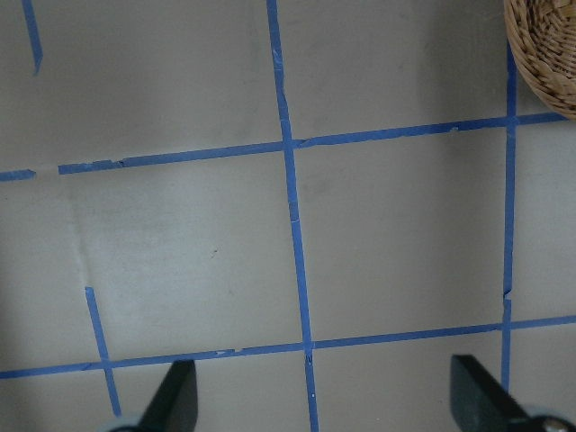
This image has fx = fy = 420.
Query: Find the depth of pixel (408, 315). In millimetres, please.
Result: About 492 mm.
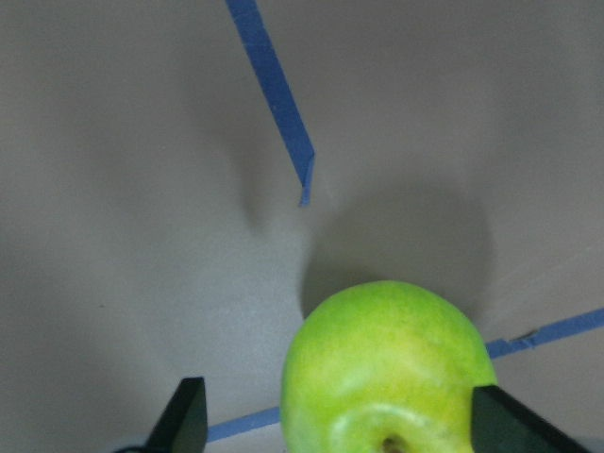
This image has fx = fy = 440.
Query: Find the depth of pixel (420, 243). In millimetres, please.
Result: About 186 mm.
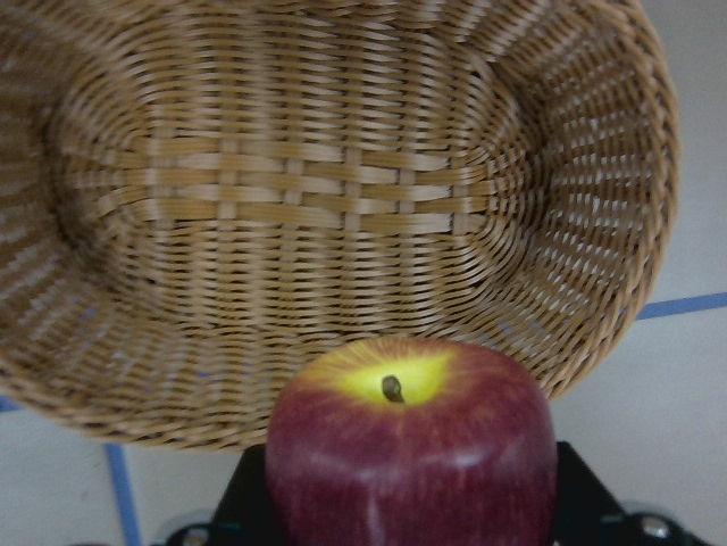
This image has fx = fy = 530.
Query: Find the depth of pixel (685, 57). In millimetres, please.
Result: About 319 mm.
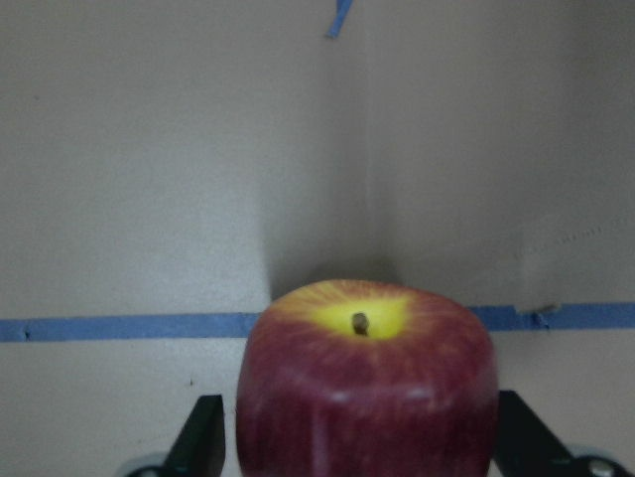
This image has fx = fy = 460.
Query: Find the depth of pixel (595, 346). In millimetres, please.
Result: About 164 mm.
